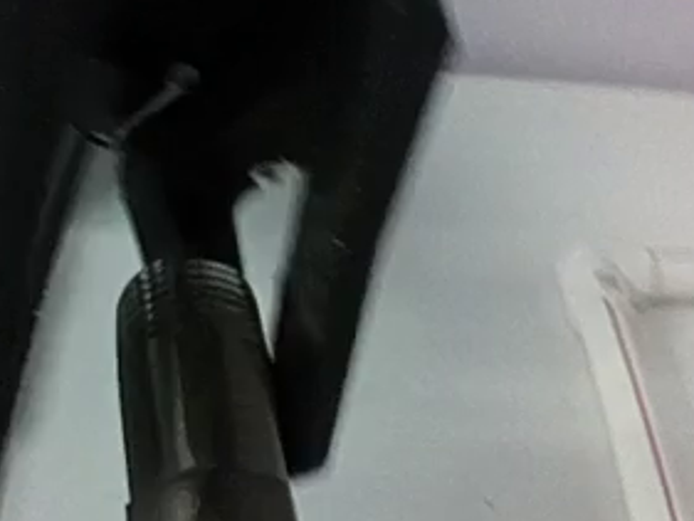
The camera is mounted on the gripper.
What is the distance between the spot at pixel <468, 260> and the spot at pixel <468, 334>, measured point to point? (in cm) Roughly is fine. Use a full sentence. The 3D distance between the spot at pixel <468, 260> and the spot at pixel <468, 334> comes to 6 cm.
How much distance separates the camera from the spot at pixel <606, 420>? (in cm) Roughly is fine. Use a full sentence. The distance from the camera to the spot at pixel <606, 420> is 39 cm.
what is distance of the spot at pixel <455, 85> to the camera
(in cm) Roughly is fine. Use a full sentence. The estimated depth of the spot at pixel <455, 85> from the camera is 60 cm.
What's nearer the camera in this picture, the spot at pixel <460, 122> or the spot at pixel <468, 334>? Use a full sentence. The spot at pixel <460, 122> and the spot at pixel <468, 334> differ in depth, and the closer of them is the spot at pixel <468, 334>.
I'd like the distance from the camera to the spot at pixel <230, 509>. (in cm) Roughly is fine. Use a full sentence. The distance between the lens and the spot at pixel <230, 509> is 8 cm.
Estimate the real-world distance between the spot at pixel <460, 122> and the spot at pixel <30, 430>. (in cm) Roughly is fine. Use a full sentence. The spot at pixel <30, 430> lies at a distance from the spot at pixel <460, 122> of about 35 cm.
